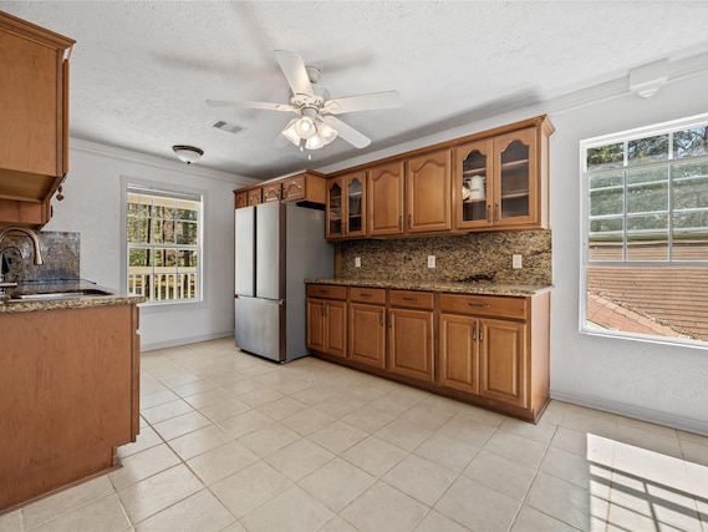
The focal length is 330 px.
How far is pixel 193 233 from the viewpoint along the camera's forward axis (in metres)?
4.80

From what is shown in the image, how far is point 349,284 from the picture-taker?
11.3ft

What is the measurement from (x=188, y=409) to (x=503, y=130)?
10.8ft

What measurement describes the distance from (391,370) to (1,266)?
3.83 metres

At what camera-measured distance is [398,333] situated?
304 cm

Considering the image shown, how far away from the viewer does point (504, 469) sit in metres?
1.80

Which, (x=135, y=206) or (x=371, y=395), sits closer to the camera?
(x=371, y=395)

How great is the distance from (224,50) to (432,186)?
75.4 inches

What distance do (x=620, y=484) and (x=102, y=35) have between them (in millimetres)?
3808

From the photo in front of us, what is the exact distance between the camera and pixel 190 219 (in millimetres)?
4776

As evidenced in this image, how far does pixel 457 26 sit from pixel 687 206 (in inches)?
77.3

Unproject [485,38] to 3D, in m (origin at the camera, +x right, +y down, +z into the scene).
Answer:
(0.80, -1.38, 1.99)

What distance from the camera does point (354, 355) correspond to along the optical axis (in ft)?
11.2

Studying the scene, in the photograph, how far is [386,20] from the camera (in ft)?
6.11

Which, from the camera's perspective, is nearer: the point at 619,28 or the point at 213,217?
the point at 619,28

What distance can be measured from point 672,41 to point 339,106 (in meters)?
2.08

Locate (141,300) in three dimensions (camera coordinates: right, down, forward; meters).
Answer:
(-1.19, 0.20, 1.89)

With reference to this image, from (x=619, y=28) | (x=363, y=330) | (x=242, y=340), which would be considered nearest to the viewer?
(x=619, y=28)

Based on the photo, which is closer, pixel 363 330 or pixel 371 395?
pixel 371 395

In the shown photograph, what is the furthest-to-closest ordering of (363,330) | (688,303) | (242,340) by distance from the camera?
(242,340)
(363,330)
(688,303)

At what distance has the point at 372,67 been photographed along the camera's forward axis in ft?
7.53

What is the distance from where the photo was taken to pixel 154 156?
4286mm

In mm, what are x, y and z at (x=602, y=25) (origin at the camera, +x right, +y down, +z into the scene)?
(1430, -1378, 1872)
